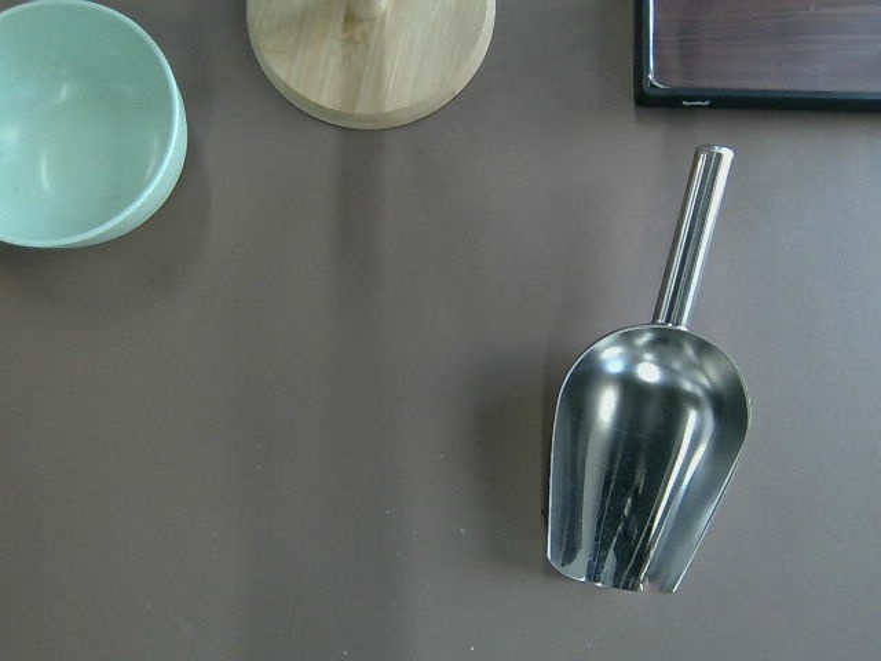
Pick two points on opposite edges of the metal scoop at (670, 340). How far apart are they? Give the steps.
Physical size ≈ 23.7 cm
Edges: (609, 587), (719, 146)
Size in pixels = √((719 − 609)² + (587 − 146)²) = 455 px
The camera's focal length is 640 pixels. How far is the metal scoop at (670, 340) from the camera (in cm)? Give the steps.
Distance from the camera = focal length × physical size / size in pixels = 640 × 23.7 / 455 = 33.3 cm
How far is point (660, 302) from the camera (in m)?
0.330
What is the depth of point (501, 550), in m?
0.357
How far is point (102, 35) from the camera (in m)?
0.344
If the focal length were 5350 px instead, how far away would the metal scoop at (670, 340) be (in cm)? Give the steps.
Distance from the camera = focal length × physical size / size in pixels = 5350 × 23.7 / 455 = 278.7 cm
